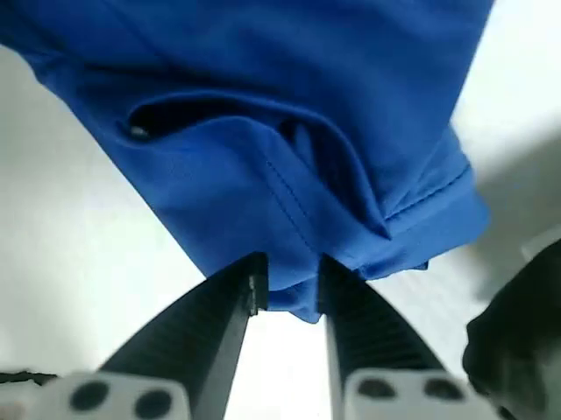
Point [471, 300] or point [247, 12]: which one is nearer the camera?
Point [247, 12].
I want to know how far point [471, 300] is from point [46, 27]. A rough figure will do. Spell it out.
Twenty-one centimetres.
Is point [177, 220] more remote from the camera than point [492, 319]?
Yes.
